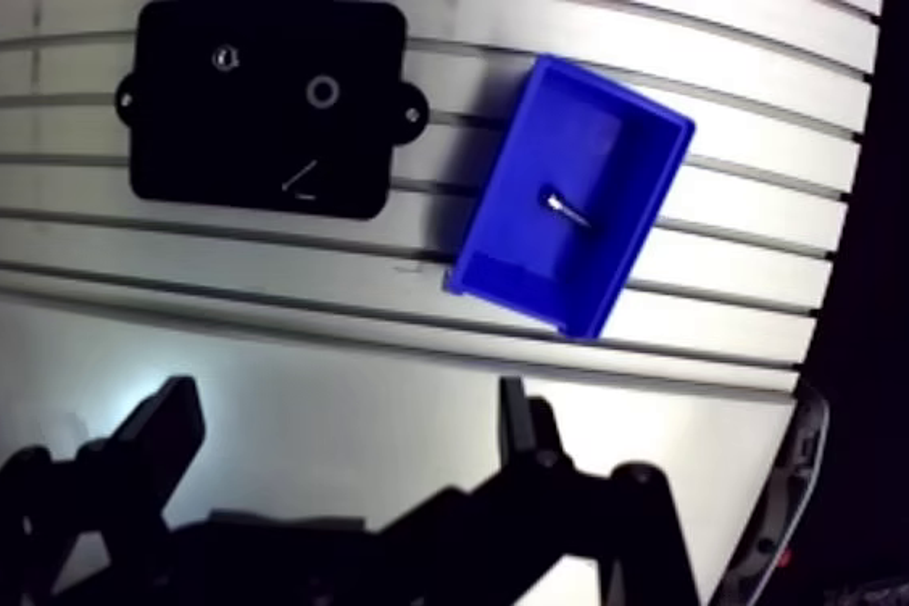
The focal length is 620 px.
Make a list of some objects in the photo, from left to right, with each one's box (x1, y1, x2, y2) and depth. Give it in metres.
black tray: [116, 2, 429, 219], 0.402 m
silver bolt: [213, 44, 240, 73], 0.387 m
blue plastic bin: [446, 56, 695, 338], 0.415 m

